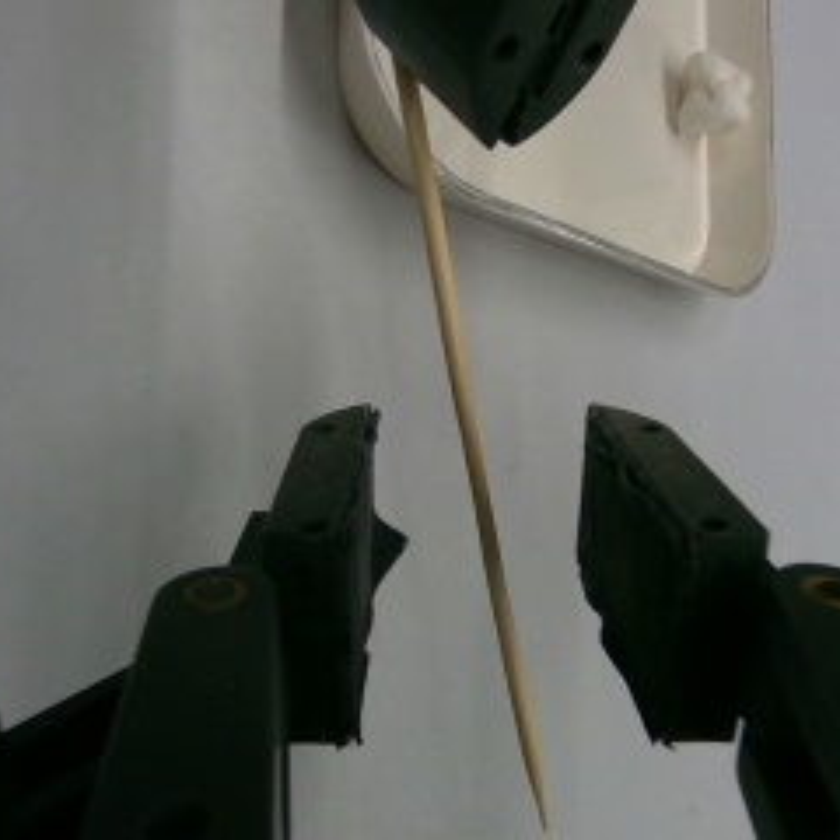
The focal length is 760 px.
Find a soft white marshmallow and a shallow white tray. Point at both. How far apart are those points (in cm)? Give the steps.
Soft white marshmallow: at (719, 82), depth: about 21.3 cm
Shallow white tray: at (645, 197), depth: about 21.0 cm
Difference across the image: about 4.0 cm
Depth difference = 21.3 - 21.0 = 0.3 cm
Total distance = sqrt(difference across the image^2 + depth difference^2) = sqrt(4.0^2 + 0.3^2) = 4.0 cm
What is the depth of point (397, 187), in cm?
15.7
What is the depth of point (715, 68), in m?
0.214
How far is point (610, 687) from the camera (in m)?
0.190
